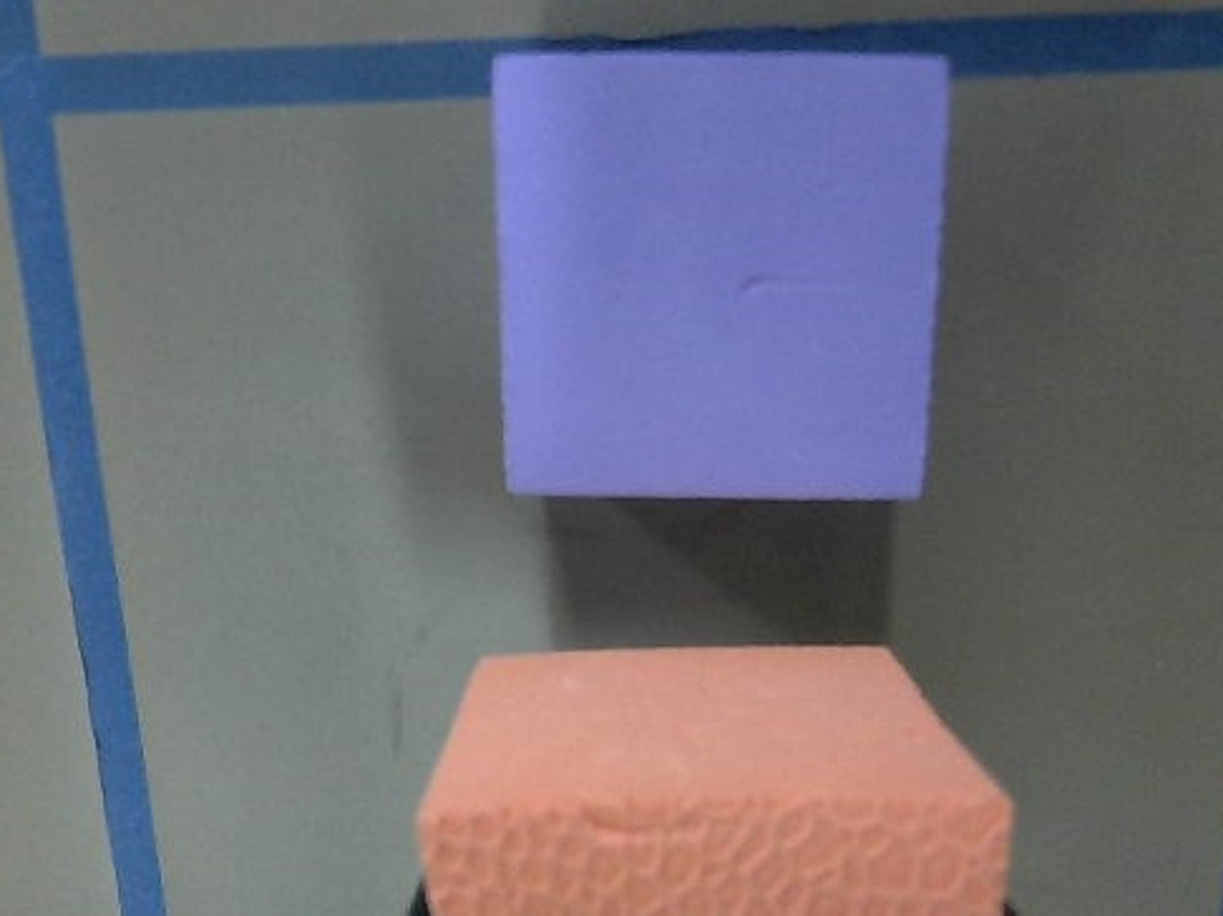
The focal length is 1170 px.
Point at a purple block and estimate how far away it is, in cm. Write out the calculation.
Pixel: (723, 217)
Opposite edges: (720, 54), (720, 497)
Span in pixels = 497 - 54 = 443 px
Real span ~ 5.6 cm
Depth = focal length * real span / span in pixels = 1170 * 5.6 / 443 = 14.8 cm
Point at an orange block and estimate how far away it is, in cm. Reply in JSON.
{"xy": [715, 864], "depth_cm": 11.8}
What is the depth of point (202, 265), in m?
0.216
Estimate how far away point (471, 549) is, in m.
0.225
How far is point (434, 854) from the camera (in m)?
0.118
